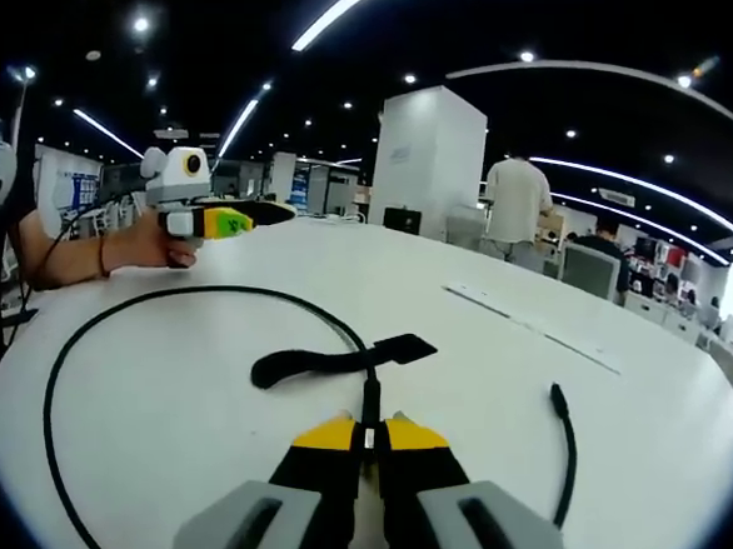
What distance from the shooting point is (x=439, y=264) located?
22.90 inches

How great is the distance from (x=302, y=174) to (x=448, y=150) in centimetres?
413.7

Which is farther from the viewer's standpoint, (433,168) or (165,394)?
(433,168)

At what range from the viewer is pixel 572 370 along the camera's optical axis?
18.3cm

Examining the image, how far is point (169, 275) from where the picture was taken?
270 millimetres

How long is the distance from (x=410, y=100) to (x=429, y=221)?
160.6cm

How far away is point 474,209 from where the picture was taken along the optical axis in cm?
241.9

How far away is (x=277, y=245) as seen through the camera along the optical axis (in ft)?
1.75

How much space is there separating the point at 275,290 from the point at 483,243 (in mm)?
2353

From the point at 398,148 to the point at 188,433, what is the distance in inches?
132.00

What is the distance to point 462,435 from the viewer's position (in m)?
0.11

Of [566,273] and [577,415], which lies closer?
[577,415]

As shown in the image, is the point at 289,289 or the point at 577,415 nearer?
the point at 577,415

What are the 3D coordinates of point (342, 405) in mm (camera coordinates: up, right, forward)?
(-71, -13, 131)

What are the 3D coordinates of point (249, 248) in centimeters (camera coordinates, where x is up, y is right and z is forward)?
(5.3, -22.3, 47.0)

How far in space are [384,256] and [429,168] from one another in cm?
244.7

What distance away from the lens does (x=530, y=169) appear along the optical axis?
1.52m

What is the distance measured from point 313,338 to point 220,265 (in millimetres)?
235

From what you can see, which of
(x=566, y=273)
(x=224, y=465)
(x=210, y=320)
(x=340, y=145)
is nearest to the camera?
(x=224, y=465)

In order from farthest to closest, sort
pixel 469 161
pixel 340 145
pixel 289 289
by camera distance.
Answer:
pixel 340 145 → pixel 469 161 → pixel 289 289

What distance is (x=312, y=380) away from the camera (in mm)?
148

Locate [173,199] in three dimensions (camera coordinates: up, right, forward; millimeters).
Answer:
(88, -214, 228)

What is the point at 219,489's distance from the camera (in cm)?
6.4
